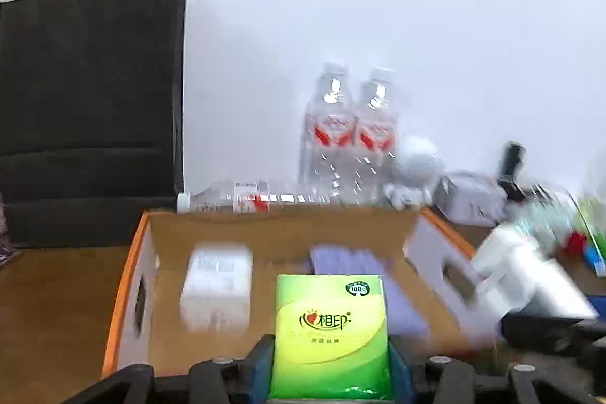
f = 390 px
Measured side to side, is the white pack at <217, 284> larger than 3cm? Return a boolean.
true

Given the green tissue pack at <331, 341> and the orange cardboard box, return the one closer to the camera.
green tissue pack

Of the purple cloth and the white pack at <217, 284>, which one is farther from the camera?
purple cloth

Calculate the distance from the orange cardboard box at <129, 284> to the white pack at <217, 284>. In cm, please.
8.5

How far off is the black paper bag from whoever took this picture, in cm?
35.2

